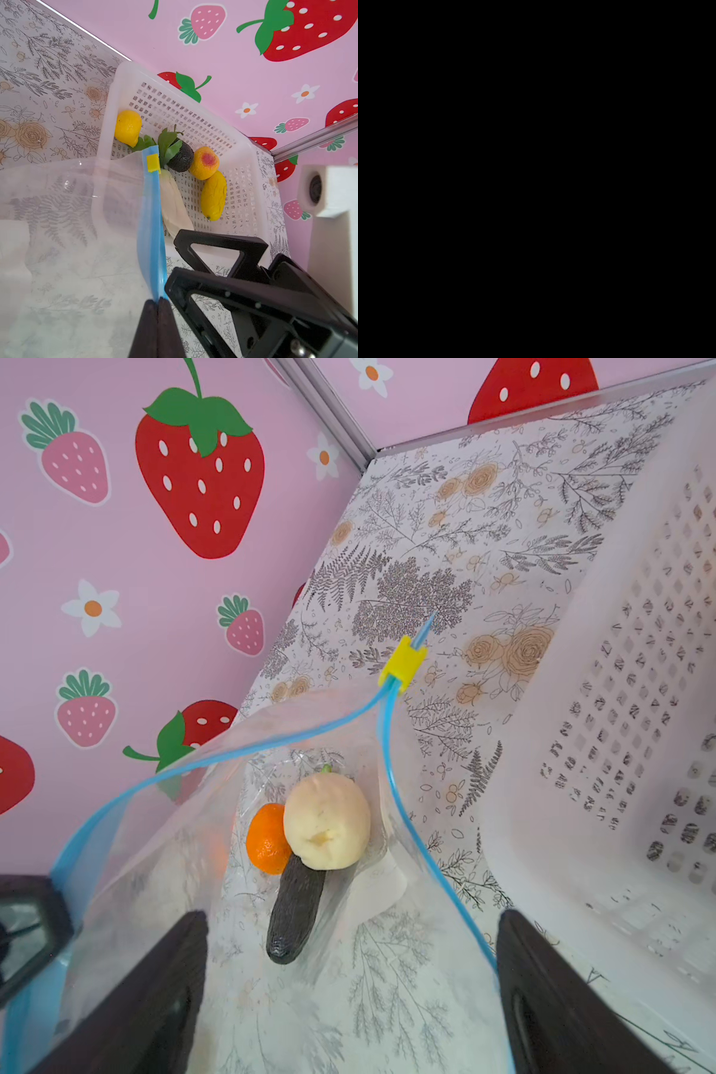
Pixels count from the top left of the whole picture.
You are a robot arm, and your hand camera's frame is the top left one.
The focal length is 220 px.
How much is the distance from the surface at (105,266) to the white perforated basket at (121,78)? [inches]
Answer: Close to 10.3 inches.
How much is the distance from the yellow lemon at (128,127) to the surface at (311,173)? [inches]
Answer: Close to 11.1 inches.
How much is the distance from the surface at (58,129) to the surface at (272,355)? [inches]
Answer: Close to 14.3 inches.
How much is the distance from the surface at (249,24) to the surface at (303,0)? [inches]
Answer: Close to 3.7 inches.
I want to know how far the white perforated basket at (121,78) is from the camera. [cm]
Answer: 31.7 centimeters.
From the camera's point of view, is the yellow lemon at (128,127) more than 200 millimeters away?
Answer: yes
